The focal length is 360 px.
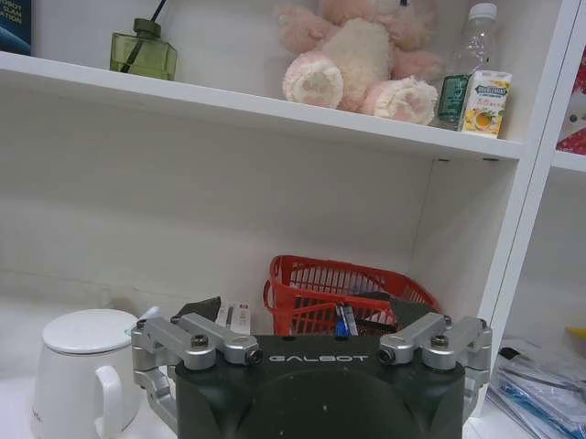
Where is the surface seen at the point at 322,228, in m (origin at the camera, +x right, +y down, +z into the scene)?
(0.061, 0.011, 0.651)

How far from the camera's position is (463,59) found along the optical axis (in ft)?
1.538

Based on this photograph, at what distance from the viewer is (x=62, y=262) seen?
652mm

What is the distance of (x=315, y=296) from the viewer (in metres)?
0.476

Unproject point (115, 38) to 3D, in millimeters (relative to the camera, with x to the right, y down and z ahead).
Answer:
(-269, -284, 550)

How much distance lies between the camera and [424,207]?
639mm

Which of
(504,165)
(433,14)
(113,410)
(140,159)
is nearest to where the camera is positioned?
(113,410)

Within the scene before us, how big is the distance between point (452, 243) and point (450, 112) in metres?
0.184

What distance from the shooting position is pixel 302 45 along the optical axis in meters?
0.513

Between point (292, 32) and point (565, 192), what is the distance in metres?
0.562

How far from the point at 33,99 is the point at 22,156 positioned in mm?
102

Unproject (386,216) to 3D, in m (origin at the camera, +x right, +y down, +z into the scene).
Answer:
(0.177, -0.010, 0.650)

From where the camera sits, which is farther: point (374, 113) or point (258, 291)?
point (258, 291)

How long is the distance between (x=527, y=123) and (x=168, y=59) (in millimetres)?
506

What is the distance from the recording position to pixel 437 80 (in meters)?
0.511

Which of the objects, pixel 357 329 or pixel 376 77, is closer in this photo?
pixel 357 329

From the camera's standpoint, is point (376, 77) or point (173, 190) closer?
point (376, 77)

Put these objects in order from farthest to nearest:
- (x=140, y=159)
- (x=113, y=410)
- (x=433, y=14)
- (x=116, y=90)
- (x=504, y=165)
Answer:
(x=140, y=159), (x=433, y=14), (x=504, y=165), (x=116, y=90), (x=113, y=410)

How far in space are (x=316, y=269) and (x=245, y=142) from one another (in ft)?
0.849

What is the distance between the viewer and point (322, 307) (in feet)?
1.566

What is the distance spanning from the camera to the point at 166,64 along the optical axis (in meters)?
0.560

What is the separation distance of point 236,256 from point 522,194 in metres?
0.451

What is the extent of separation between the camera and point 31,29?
0.576 metres
